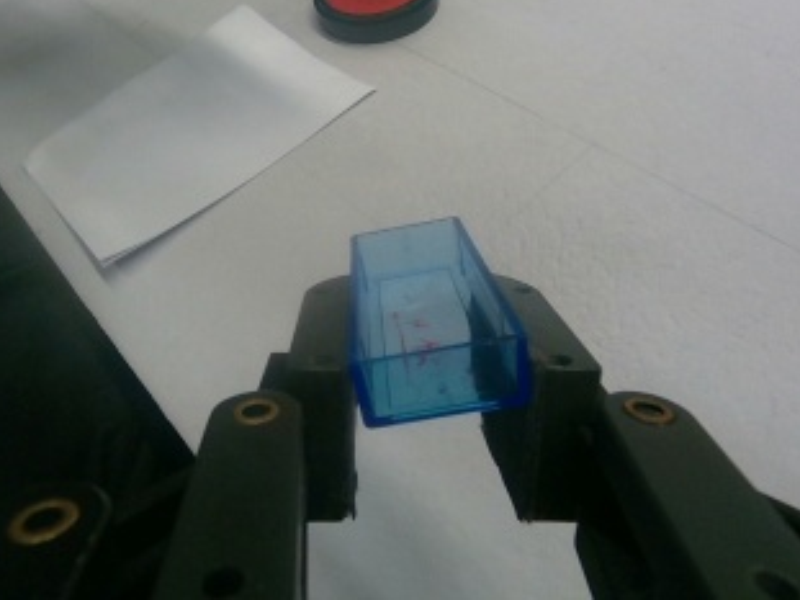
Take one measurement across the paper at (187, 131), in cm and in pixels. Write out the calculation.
Real size ≈ 14.6 cm
Edges: (65, 215), (303, 52)
Size in the image = √((303 - 65)² + (215 - 52)²) = 288 px
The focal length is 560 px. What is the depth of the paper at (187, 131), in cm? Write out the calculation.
Distance from the camera = focal length · real size / size in the image = 560 · 14.6 / 288 = 28.4 cm
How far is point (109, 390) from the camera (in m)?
0.242
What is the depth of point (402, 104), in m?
0.268
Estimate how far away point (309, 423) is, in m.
0.078
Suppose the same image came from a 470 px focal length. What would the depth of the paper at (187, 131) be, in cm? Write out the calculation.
Distance from the camera = focal length · real size / size in the image = 470 · 14.6 / 288 = 23.8 cm
